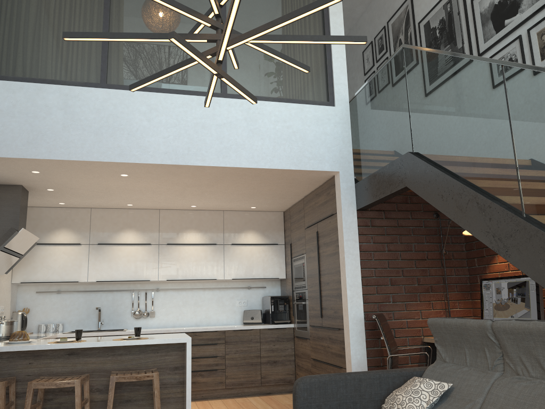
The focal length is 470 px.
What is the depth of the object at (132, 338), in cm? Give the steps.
Opposite edges: (121, 339), (144, 337)
True size ≈ 19.3 cm
Size in pixels = √((144 − 121)² + (339 − 337)²) = 23 px
Depth = focal length × true size ÷ size in pixels = 470 × 19.3 ÷ 23 = 394.4 cm
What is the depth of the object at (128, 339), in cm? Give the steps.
Opposite edges: (112, 339), (148, 337)
True size ≈ 31.0 cm
Size in pixels = √((148 − 112)² + (339 − 337)²) = 36 px
Depth = focal length × true size ÷ size in pixels = 470 × 31.0 ÷ 36 = 404.7 cm
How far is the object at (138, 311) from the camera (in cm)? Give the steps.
Opposite edges: (145, 291), (145, 318)
True size ≈ 35.2 cm
Size in pixels = 318 − 291 = 27 px
Depth = focal length × true size ÷ size in pixels = 470 × 35.2 ÷ 27 = 612.7 cm
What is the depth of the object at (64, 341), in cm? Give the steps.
Opposite edges: (53, 342), (78, 341)
True size ≈ 21.4 cm
Size in pixels = √((78 − 53)² + (342 − 341)²) = 25 px
Depth = focal length × true size ÷ size in pixels = 470 × 21.4 ÷ 25 = 402.3 cm
